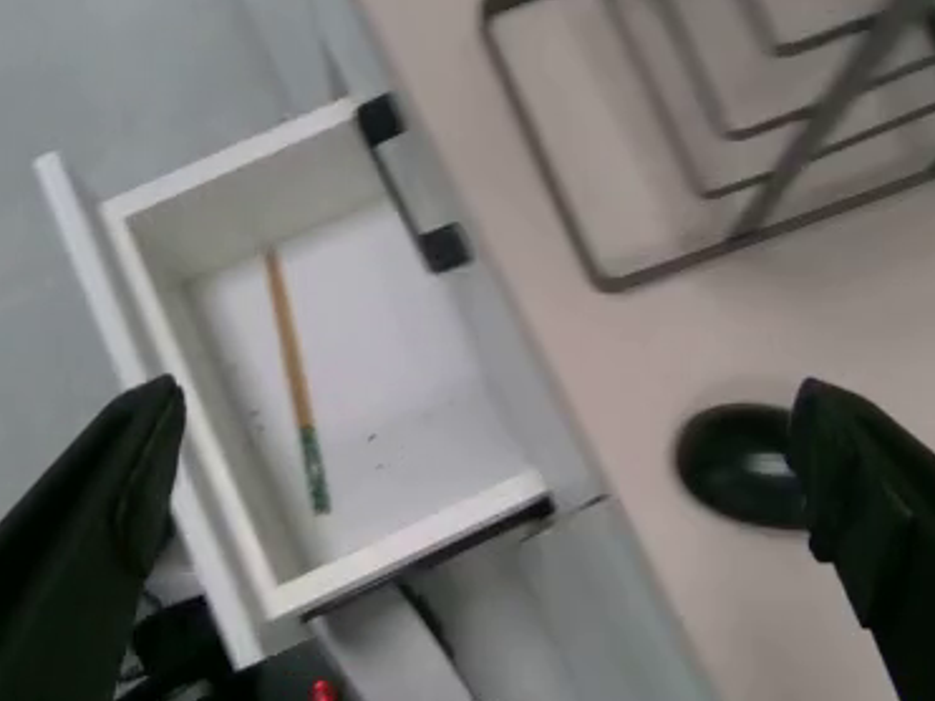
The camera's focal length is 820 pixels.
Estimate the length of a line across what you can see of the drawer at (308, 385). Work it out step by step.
Real size ≈ 32.8 cm
Opposite edges: (212, 157), (388, 573)
Size in the image = √((388 - 212)² + (573 - 157)²) = 452 px
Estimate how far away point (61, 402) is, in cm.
108.6
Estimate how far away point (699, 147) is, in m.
0.29
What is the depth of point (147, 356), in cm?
55.4
